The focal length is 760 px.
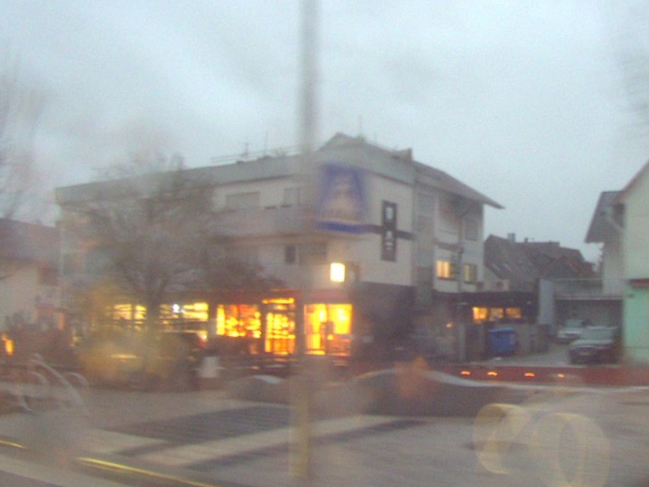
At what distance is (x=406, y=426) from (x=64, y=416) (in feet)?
21.3

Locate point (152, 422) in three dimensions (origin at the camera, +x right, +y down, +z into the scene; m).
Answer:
(-2.78, 2.85, 12.57)

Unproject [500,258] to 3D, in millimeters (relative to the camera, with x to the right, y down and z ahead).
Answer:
(17877, 1503, 75953)

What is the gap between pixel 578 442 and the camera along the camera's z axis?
30.0 ft

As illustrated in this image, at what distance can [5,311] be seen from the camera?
56.6m

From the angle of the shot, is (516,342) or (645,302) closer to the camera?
(645,302)

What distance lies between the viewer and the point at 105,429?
1193 cm

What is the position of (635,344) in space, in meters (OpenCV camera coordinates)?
(11.88, 3.72, 28.04)

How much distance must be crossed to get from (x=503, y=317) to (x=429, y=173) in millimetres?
38885

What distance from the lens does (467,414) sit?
11.6m

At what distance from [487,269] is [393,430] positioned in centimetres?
4664

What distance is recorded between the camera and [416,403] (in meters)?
11.7

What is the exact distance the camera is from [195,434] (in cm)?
1094

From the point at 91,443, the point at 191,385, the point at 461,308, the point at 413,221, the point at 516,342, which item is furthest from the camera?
the point at 461,308

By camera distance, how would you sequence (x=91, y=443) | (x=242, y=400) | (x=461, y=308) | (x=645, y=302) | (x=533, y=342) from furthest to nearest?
(x=461, y=308) > (x=533, y=342) > (x=645, y=302) > (x=242, y=400) > (x=91, y=443)

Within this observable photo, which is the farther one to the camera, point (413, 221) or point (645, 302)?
point (645, 302)

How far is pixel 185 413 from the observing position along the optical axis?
45.0 ft

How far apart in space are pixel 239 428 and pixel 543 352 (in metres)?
30.3

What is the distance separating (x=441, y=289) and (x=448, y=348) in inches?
515

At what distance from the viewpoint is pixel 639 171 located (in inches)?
1118

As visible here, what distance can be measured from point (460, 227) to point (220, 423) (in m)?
37.2

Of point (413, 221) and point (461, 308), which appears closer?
point (413, 221)

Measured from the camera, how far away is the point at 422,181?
325 inches
